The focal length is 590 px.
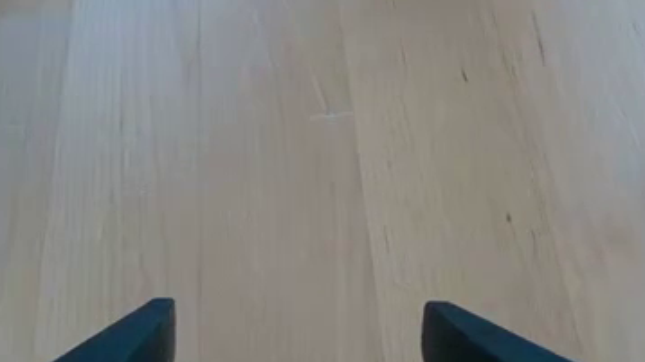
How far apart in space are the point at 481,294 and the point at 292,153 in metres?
0.065

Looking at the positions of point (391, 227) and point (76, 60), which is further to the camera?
point (76, 60)

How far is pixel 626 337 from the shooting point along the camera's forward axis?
5.85 inches

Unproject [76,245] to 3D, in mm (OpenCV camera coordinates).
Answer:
(-71, 19, 160)

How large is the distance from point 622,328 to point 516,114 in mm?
65

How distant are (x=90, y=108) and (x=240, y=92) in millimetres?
49

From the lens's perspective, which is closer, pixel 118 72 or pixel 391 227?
pixel 391 227

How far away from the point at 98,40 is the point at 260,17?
0.056 meters

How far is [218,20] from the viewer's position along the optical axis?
0.649ft

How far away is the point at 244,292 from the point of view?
6.06 inches

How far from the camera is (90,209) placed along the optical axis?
0.165 m

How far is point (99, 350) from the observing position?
0.076 m

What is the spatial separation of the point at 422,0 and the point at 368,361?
0.387ft

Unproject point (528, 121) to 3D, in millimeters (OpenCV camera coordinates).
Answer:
(58, -17, 178)

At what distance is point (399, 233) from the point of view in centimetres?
16.2

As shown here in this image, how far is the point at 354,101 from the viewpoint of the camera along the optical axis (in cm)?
18.2

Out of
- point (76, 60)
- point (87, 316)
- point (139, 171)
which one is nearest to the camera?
point (87, 316)

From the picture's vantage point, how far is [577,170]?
170mm

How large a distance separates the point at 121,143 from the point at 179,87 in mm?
26

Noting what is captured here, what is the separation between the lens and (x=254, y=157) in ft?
0.568

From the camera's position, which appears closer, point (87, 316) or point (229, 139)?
point (87, 316)

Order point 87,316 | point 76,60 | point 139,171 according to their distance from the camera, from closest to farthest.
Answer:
point 87,316 → point 139,171 → point 76,60

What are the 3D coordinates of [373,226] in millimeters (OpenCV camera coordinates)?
(13, 13, 163)
